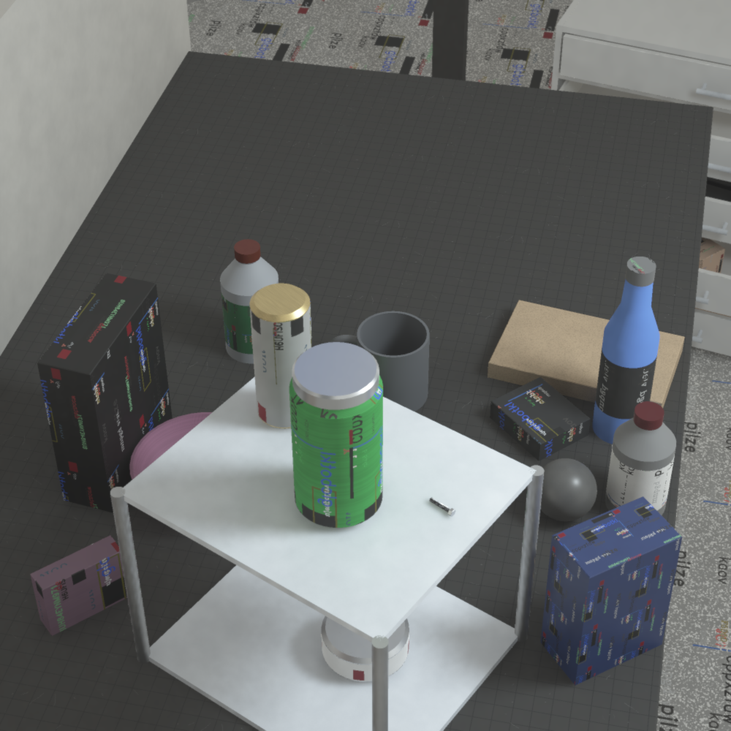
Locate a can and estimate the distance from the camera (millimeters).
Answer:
[278,346], 1338 millimeters

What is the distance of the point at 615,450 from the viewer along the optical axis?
5.220 feet

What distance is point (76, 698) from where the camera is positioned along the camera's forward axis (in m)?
1.461

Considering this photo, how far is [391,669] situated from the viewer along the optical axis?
1.461 metres

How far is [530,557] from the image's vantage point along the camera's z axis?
1.429m

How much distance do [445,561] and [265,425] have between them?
0.762ft

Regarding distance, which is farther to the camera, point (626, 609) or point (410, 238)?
point (410, 238)

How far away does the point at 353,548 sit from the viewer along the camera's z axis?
1294 mm

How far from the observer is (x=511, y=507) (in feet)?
5.407

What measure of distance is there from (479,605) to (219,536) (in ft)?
1.155

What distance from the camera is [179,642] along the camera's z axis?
4.931ft

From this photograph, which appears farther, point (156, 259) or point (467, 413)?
point (156, 259)

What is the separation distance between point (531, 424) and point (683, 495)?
1280 mm

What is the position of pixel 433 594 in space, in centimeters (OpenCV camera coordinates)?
(6.9, 23.2, 154.7)

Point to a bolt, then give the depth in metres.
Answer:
(443, 506), 1.324 metres

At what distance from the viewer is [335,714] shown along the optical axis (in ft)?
4.713

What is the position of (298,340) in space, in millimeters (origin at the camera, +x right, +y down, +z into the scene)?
(-59, -22, 1340)

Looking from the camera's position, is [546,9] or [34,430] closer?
[34,430]

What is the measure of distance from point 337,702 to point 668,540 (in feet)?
1.136
